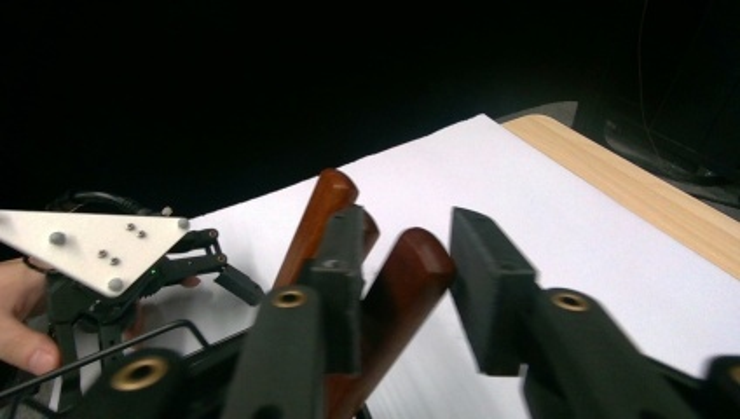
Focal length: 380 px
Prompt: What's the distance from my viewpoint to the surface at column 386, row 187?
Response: Around 40.9 centimeters

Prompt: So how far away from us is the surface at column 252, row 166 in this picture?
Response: Around 108.0 centimeters

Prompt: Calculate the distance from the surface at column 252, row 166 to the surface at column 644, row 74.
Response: Around 129.2 centimeters

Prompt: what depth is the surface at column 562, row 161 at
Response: Around 44.4 centimeters

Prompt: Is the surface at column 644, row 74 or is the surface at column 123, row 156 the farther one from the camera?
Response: The surface at column 644, row 74

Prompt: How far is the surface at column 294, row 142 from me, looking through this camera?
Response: Around 107.8 centimeters

